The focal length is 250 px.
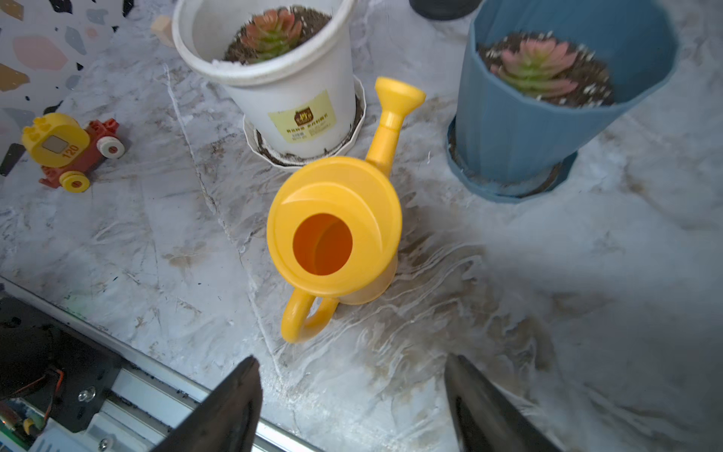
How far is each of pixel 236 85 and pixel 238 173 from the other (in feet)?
0.45

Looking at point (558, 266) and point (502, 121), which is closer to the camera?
point (502, 121)

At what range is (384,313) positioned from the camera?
0.856 ft

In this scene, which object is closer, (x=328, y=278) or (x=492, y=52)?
(x=328, y=278)

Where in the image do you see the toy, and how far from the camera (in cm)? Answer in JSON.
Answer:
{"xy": [66, 152], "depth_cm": 33.7}

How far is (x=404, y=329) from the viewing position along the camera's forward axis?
25.4 cm

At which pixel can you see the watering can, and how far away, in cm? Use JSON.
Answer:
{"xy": [352, 188], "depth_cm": 17.4}

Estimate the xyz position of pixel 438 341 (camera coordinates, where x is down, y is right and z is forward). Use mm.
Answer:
(106, 81, 247)

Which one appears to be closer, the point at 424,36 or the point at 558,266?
the point at 558,266

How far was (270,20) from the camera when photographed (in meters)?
0.25

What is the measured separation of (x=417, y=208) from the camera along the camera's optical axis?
292 mm

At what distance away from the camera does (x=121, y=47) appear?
456 millimetres

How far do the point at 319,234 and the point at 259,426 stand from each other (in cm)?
19.6

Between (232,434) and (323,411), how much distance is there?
0.20 m

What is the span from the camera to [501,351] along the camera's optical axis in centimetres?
23.7

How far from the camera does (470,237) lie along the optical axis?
0.898 feet

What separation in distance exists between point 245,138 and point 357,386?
322mm

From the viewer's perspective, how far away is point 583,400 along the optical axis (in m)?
0.22

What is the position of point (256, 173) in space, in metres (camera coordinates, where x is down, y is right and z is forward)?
(-0.062, -0.131, 0.335)
